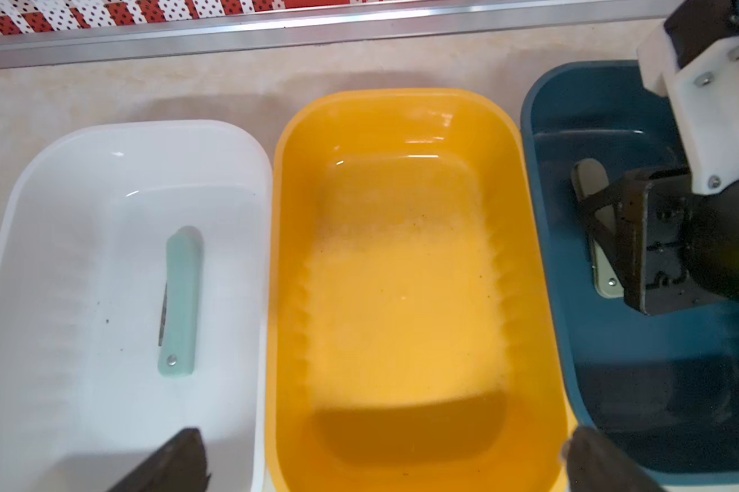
the white storage box at (69,404) offset left or right	left 0.206 m
